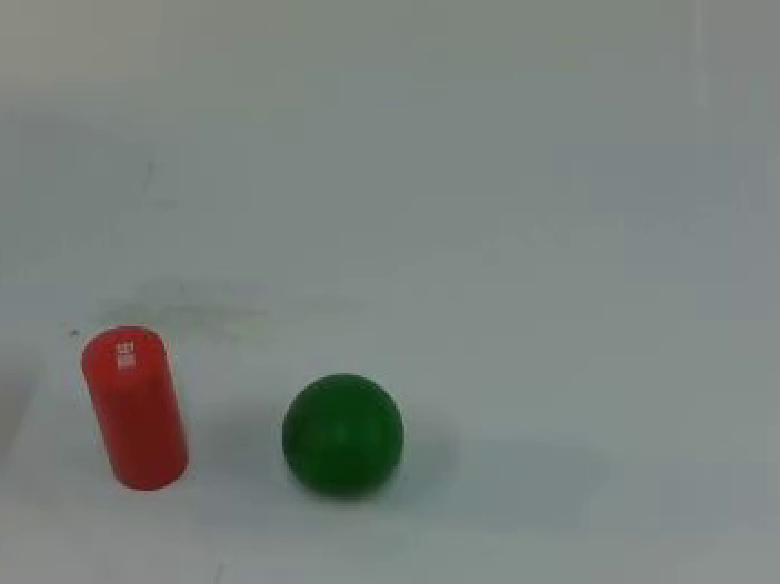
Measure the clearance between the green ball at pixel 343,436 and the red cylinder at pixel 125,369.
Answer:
about 3.7 centimeters
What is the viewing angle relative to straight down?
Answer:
about 46 degrees
